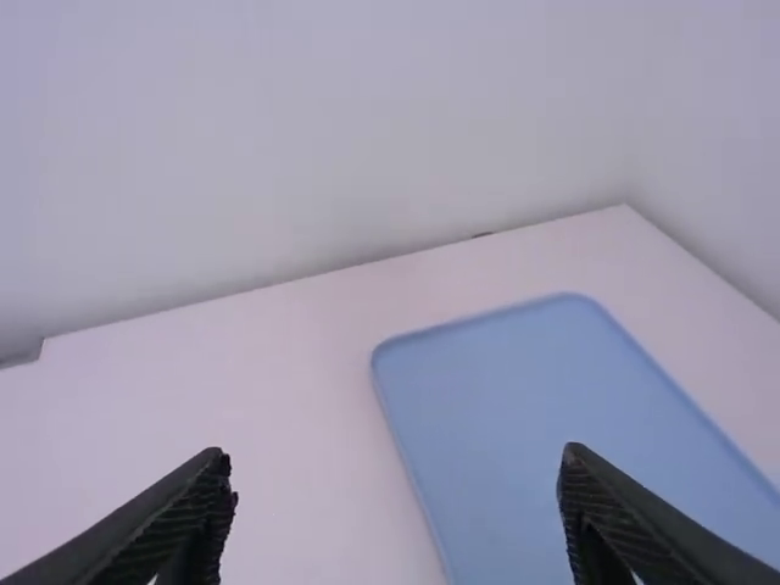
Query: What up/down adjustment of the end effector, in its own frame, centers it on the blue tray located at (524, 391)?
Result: The gripper should go 211 millimeters down.
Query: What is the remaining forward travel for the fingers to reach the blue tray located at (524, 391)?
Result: The blue tray is 307 millimeters ahead.
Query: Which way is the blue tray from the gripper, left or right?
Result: Looks like right.
